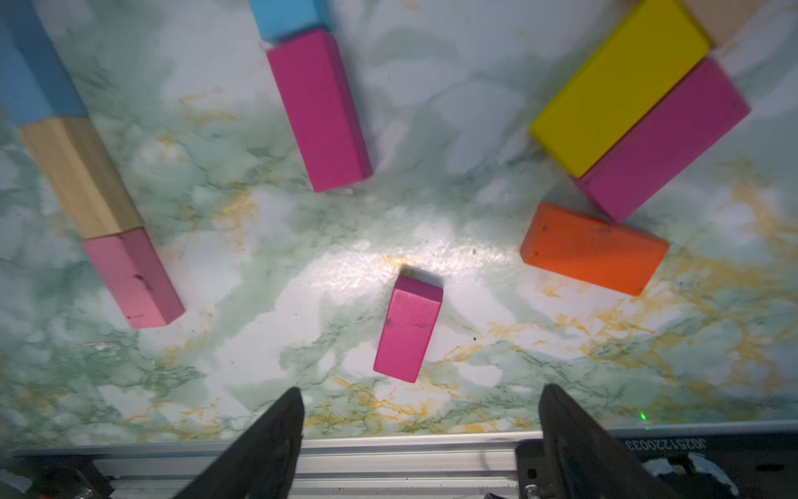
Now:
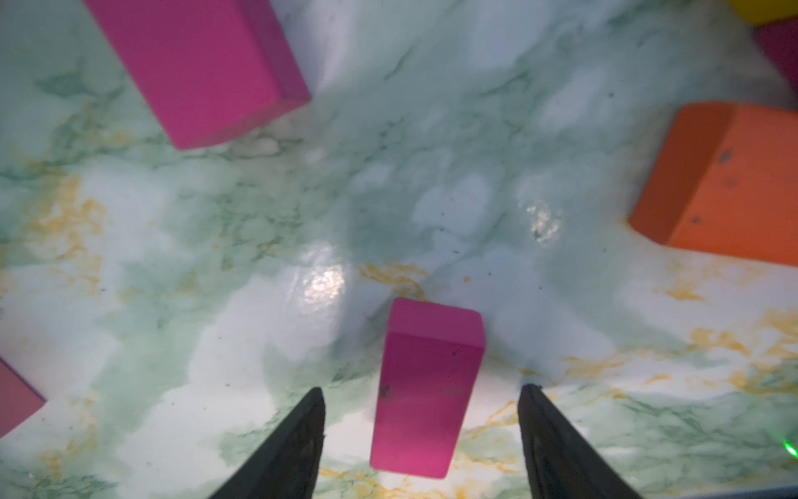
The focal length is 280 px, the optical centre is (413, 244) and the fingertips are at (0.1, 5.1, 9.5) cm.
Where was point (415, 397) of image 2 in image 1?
[403, 328]
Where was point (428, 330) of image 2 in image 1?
[413, 292]
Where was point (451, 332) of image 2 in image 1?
[426, 296]
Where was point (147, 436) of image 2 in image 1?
[238, 342]
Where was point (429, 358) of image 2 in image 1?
[412, 306]
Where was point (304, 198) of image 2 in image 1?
[361, 217]
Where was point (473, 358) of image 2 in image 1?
[435, 310]
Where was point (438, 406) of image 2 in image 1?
[414, 336]
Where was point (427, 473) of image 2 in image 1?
[404, 378]
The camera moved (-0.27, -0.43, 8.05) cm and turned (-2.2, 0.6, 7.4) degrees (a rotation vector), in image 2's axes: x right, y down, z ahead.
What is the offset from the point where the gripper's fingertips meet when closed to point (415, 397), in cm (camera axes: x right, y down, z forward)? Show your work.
In image 1: (403, 328)
Lens distortion: small
Without the rotation = (403, 328) rotated by (2.2, -0.6, -7.4) degrees = (410, 317)
Disparity in y = 317 - 397 = -80 px
Pixels from centre = 317 - 244 = 73 px
Depth = (focal length * move down - pixels from centre * move ahead) / disparity = (280 * (-0.43) - 73 * 8.05) / (-80) = (-120.4 - 587.65) / (-80) = -708.05 / (-80) = 8.9 cm
Right of the camera ≈ 0.0 cm
Down from the camera ≈ 4.5 cm
From the fingertips = (right, down, depth) - fingertips = (0.0, 4.5, 8.9) - (0.1, 5.1, 9.5) = (-0.1, -0.6, -0.6) cm
Would the fingertips close on that exact spot? yes
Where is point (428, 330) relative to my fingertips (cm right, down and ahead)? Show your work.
In image 1: (413, 292)
Lens distortion: small
Without the rotation = (413, 292) rotated by (2.2, -0.6, -7.4) degrees = (416, 281)
Disparity in y = 281 - 330 = -49 px
Pixels from centre = 281 - 244 = 37 px
Depth = (focal length * move down - pixels from centre * move ahead) / disparity = (280 * (-0.43) - 37 * 8.05) / (-49) = (-120.4 - 297.85) / (-49) = -418.25 / (-49) = 8.5 cm
Right of the camera = (x - centre x) * depth / focal length = (428 - 413) * 8.5 / 280 = 0.5 cm
Down from the camera = (y - centre y) * depth / focal length = (330 - 244) * 8.5 / 280 = 2.6 cm
From the fingertips = (right, down, depth) - fingertips = (0.5, 2.6, 8.5) - (0.1, 5.1, 9.5) = (0.4, -2.5, -1.0) cm
Would the fingertips close on that exact spot? no
